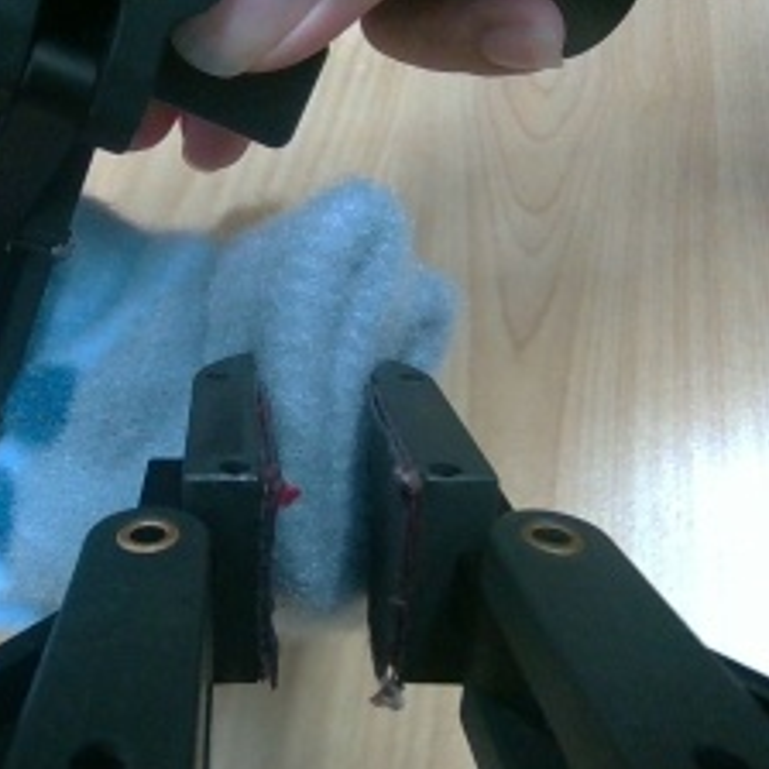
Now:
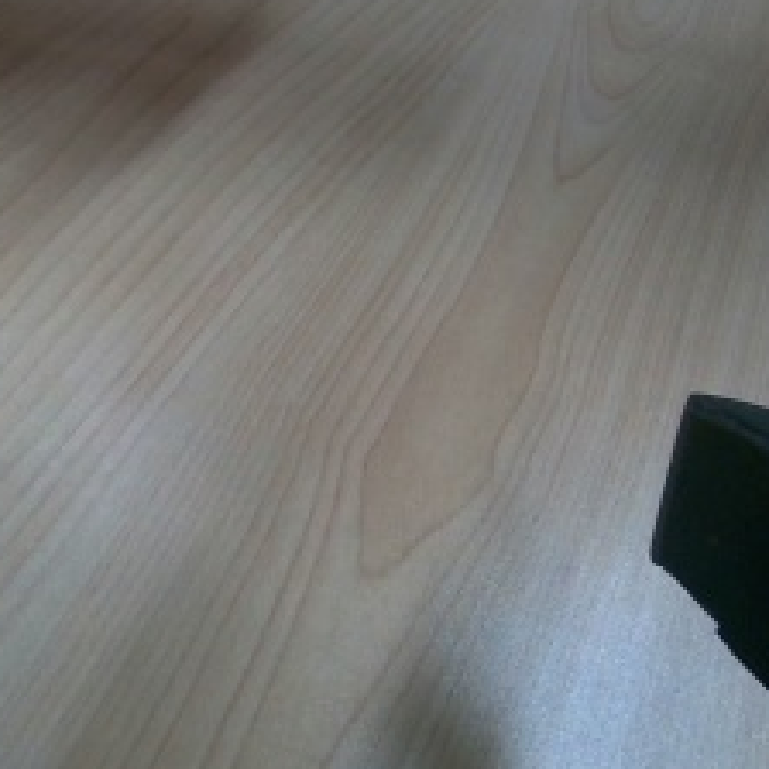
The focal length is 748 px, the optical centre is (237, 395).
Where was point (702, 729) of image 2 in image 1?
out of view
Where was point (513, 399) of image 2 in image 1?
hidden
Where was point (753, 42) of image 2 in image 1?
[666, 65]
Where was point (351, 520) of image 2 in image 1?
out of view
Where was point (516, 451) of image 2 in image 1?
hidden
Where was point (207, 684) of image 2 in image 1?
out of view
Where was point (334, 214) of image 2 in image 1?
hidden
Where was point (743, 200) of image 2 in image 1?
[712, 294]
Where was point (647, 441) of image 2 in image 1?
hidden
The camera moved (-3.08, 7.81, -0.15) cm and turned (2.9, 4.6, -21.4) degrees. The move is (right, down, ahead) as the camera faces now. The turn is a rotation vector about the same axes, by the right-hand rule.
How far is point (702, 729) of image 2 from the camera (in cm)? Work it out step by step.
In image 1: out of view, so can't triangulate
Estimated depth ≈ 11.8 cm
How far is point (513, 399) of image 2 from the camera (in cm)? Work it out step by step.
In image 1: hidden, so can't triangulate
Estimated depth ≈ 15.6 cm
